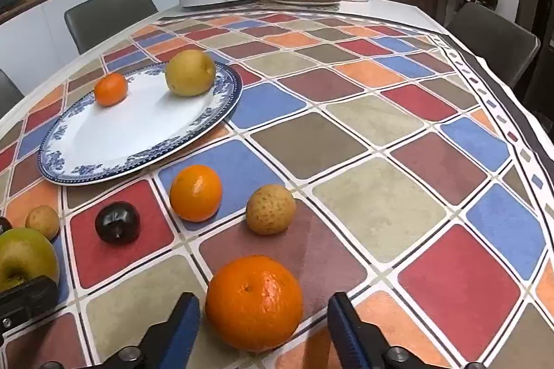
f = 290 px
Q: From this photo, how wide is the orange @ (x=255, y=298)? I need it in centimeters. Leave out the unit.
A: 3.7
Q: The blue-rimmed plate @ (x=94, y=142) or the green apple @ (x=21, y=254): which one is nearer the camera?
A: green apple
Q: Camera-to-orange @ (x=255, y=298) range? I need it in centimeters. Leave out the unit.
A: 10.2
